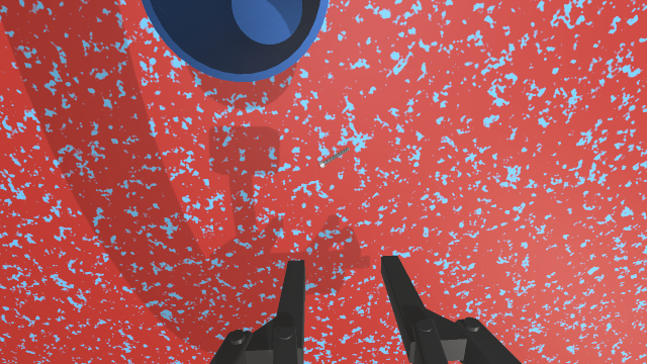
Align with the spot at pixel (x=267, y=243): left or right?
Left, I think.
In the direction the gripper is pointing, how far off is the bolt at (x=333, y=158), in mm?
About 103 millimeters, forward only.
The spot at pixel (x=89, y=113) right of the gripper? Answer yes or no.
No
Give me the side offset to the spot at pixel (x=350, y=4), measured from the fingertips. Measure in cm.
Looks like 1.1 centimeters right.
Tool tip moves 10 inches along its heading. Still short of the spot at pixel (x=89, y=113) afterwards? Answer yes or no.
No
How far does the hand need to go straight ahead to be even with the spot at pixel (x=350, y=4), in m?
About 0.104 meters, forward only.
